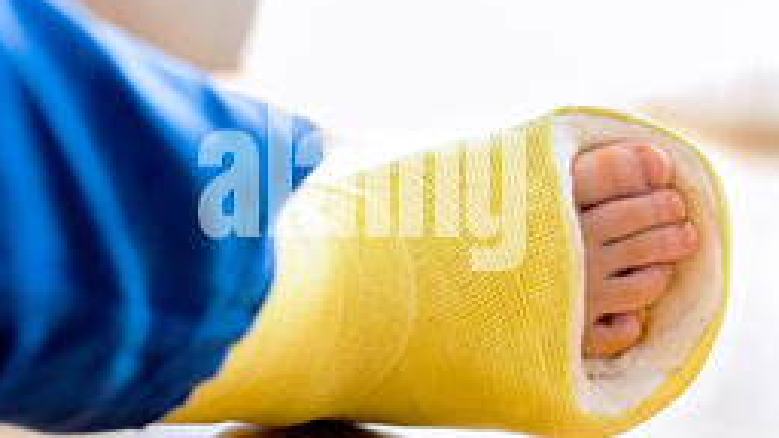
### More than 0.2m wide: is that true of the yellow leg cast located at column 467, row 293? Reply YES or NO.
NO

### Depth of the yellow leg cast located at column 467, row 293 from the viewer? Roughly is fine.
0.69m

